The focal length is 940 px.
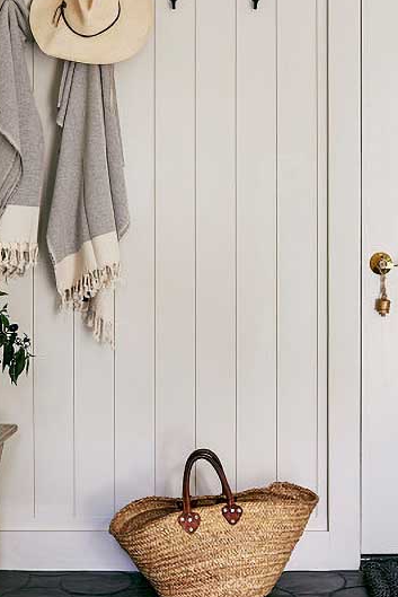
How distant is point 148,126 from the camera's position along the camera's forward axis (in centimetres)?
278

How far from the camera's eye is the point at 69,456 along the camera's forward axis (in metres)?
2.85

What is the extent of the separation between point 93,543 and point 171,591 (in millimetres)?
409

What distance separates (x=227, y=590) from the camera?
2.49m

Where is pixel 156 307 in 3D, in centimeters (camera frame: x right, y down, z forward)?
(-13, 3, 282)

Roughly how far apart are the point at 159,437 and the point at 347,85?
1.19 meters

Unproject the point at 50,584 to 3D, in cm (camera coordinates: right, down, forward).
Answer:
(-42, 80, 275)

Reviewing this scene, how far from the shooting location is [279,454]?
111 inches

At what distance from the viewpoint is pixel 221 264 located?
281 cm

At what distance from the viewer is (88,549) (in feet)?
9.33

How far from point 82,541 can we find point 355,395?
2.99 ft

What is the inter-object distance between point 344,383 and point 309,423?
0.16 metres

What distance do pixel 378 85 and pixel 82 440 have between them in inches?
54.6

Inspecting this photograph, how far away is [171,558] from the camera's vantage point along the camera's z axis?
246 cm

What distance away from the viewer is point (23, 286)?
2822 millimetres

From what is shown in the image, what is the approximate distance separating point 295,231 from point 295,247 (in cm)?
5

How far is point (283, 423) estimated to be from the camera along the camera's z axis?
283 cm

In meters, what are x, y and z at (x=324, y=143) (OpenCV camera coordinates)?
(0.37, -0.46, 2.77)
